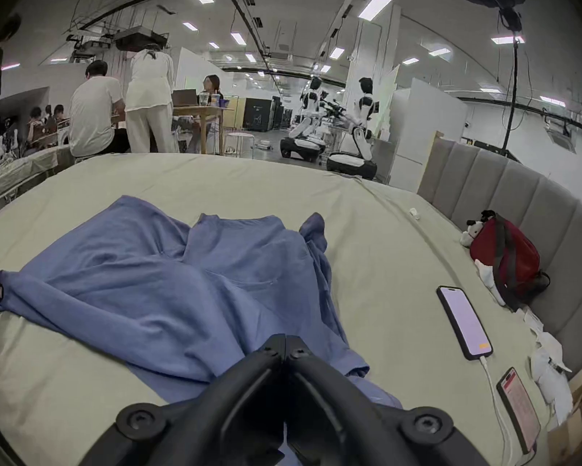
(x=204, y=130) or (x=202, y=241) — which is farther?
(x=204, y=130)

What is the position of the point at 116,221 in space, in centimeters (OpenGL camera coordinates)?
(-35.8, 3.0, -32.5)

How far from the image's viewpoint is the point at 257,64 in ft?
18.721

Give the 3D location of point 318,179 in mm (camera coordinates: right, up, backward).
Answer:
(110, 217, -810)

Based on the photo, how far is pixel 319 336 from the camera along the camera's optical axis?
0.193m

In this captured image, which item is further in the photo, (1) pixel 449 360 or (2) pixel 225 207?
(2) pixel 225 207

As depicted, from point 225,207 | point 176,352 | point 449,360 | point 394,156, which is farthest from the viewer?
point 394,156

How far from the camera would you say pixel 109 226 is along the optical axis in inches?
12.12

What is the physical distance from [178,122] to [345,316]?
2968 mm

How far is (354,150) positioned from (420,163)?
1.162 meters

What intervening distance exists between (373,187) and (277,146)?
3941mm

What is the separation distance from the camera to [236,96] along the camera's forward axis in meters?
6.090

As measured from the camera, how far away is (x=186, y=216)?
397 millimetres

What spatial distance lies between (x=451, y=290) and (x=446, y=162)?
29.19 inches

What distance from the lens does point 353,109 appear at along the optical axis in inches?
95.29

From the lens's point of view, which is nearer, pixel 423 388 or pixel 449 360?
pixel 423 388

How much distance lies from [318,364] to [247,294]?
0.547ft

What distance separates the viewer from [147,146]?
49.43 inches

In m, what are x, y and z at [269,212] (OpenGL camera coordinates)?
(-0.049, 0.048, -0.474)

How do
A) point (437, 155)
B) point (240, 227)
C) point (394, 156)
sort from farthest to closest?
point (394, 156) > point (437, 155) > point (240, 227)

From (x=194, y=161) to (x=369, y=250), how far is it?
77.9 centimetres

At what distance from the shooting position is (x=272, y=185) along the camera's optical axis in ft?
2.097

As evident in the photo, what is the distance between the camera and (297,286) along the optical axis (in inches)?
9.33
